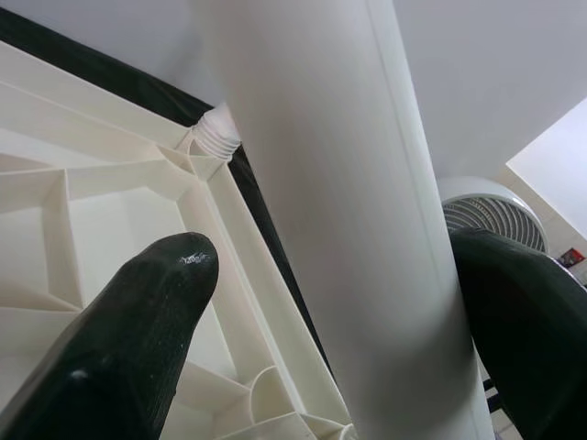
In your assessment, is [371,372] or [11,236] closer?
[371,372]

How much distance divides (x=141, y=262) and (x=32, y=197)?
189 mm

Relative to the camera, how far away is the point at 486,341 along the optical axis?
0.250 ft

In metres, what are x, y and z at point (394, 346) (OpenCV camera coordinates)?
(0.019, 0.024, 0.071)

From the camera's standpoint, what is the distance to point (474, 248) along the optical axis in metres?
0.080

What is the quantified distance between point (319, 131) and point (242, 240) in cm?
28.0

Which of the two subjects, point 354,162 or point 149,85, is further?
point 149,85

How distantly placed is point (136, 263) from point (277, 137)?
3.7 cm

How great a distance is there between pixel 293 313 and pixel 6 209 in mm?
197

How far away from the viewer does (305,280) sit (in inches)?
2.90

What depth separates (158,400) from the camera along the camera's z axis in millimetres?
62

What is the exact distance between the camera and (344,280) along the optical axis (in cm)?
6.9

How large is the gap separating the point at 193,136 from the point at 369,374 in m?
0.345

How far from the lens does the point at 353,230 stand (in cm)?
6.6

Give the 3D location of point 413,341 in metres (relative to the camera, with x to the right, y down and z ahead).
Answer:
(0.022, 0.023, 0.071)

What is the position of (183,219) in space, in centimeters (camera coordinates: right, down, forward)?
(-9.9, 0.0, 32.2)

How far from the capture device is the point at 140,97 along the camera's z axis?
0.417m

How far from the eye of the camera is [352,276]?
6.9cm

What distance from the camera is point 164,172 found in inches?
12.55

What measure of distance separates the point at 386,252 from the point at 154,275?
0.143 feet

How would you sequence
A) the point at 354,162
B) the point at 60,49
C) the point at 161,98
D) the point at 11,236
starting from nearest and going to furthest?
the point at 354,162, the point at 11,236, the point at 60,49, the point at 161,98

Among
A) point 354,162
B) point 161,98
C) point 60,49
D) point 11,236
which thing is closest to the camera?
point 354,162

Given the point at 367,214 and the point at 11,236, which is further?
the point at 11,236
